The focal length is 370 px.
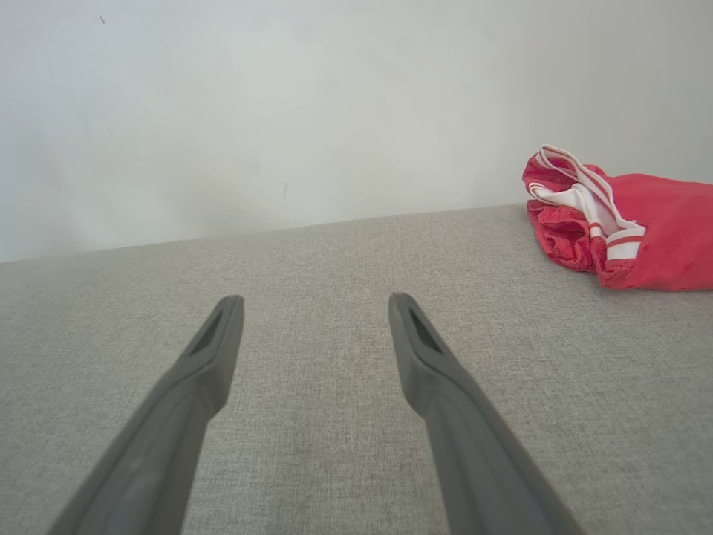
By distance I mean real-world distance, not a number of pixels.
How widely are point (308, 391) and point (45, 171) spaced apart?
23.82 inches

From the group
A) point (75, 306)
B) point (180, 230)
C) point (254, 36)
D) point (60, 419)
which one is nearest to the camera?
point (60, 419)

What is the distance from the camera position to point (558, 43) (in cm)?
45.9

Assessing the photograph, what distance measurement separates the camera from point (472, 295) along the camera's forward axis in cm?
24.4

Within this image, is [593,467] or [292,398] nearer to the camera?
[593,467]

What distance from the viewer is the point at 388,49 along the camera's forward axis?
0.46 m

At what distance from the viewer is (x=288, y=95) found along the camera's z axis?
1.585 ft

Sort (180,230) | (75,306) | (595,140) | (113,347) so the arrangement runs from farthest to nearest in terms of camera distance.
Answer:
(180,230) > (595,140) > (75,306) > (113,347)

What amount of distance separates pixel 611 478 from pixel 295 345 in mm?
160

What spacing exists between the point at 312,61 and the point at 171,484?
50.3 cm

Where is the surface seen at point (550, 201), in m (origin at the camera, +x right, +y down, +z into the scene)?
(0.159, -0.054, 0.314)

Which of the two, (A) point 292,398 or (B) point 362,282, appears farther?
(B) point 362,282

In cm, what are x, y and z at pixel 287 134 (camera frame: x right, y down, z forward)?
(-9.5, -18.2, 50.5)

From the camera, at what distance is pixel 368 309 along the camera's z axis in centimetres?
23.9

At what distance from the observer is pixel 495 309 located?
9.03 inches

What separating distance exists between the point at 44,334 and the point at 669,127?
0.72 metres

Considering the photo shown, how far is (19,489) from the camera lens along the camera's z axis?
0.14 metres

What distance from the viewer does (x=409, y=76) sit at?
0.47 meters

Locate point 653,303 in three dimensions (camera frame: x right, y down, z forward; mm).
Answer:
(176, 22, 223)

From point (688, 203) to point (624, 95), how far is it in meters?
0.31

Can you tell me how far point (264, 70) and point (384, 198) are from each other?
230mm

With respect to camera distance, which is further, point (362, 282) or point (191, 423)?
point (362, 282)

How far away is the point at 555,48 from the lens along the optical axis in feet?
1.51
